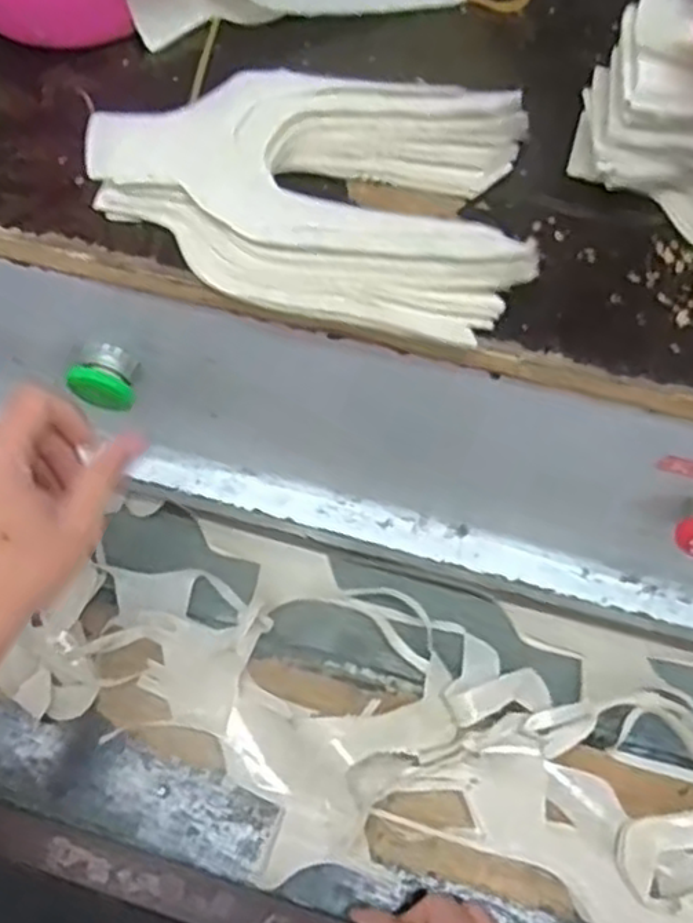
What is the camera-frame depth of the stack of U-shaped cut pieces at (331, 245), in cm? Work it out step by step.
Edge pixels: (94, 207), (536, 245)
Physical span parallel to the image plane ≈ 19.8 cm
Span in the image = √((536 − 94)² + (245 − 207)²) = 444 px
Focal length ≈ 860 px
Distance = focal length × physical span / span in the image = 860 × 19.8 / 444 = 38.4 cm
